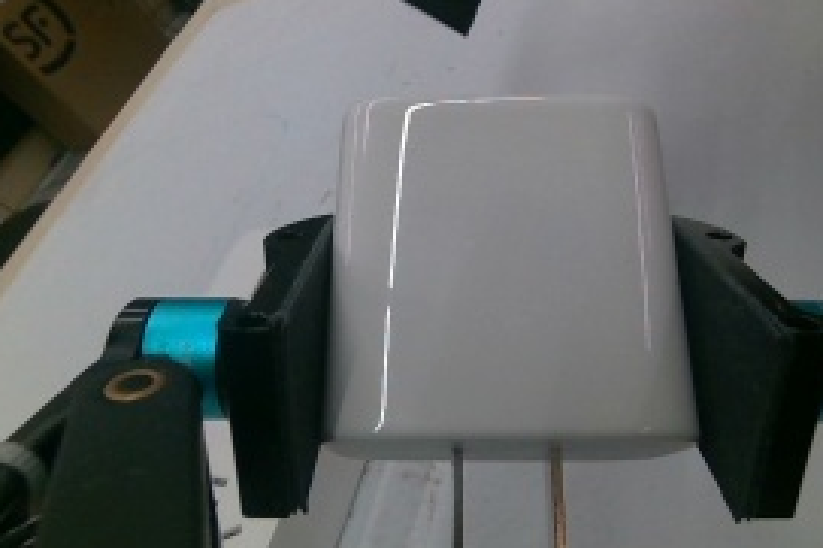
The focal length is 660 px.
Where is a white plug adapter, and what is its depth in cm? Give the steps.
Pixel: (506, 343)
Opposite edges: (334, 278), (676, 278)
Apparent span = 676 - 334 = 342 px
Physical span ≈ 4.2 cm
Depth = focal length · physical span / apparent span = 660 · 4.2 / 342 = 8.1 cm
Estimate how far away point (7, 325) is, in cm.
40.4
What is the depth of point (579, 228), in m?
0.080
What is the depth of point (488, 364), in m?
0.075
